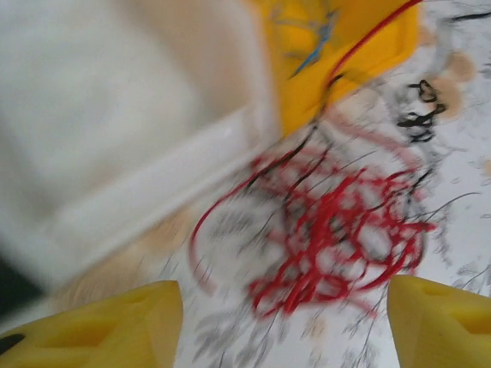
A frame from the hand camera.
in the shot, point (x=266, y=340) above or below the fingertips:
Below
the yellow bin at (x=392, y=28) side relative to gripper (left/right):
Right
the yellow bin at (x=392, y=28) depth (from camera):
0.202 m
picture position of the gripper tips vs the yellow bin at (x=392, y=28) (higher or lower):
Lower
